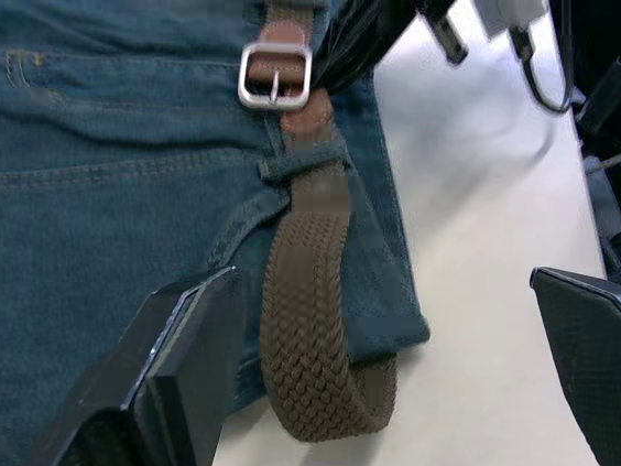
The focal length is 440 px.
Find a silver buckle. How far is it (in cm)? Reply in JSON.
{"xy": [273, 101], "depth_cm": 23.9}
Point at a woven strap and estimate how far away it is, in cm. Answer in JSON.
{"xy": [324, 399], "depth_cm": 14.7}
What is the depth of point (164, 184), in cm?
22.7
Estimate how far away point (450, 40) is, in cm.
23.7
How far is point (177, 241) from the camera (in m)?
0.213
